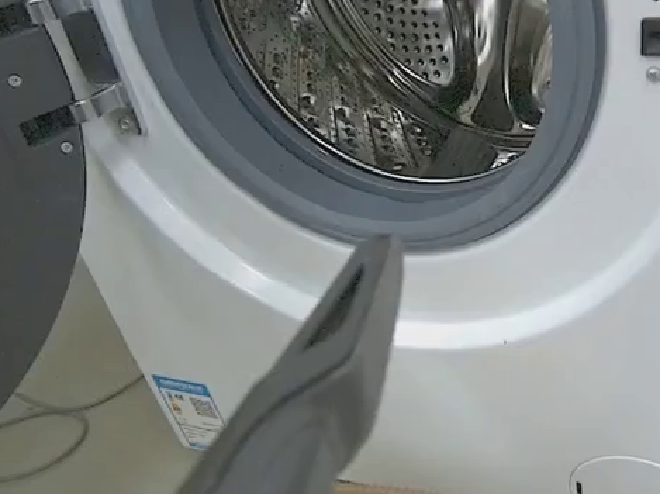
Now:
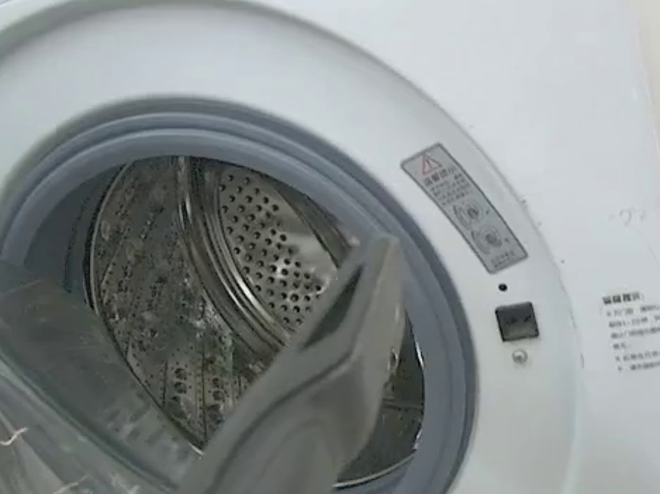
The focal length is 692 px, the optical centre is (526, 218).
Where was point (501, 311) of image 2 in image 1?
[647, 22]
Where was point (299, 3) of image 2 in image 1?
out of view
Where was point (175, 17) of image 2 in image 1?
out of view
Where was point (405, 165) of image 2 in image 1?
out of view
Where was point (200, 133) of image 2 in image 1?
out of view
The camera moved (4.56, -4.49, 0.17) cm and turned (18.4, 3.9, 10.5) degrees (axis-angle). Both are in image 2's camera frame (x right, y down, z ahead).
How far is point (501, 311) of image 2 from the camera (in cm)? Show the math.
Match in image 1: (647, 22)
Lens distortion: small
Corrected for the turn = (647, 22) rotated by (-18.4, -3.9, -10.5) degrees = (579, 235)
Disparity in x = 579 − 501 = 78 px
Pixels from centre = 579 − 526 = 53 px
Depth = (focal length × move right − pixels from centre × move ahead) / disparity = (692 × 4.56 − 53 × 0.17) / 78 = (3155.52 − 9.01) / 78 = 3146.51 / 78 = 40.3 cm
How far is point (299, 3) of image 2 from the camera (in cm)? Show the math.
Match in image 1: out of view, so can't triangulate
Estimated depth ≈ 35.9 cm
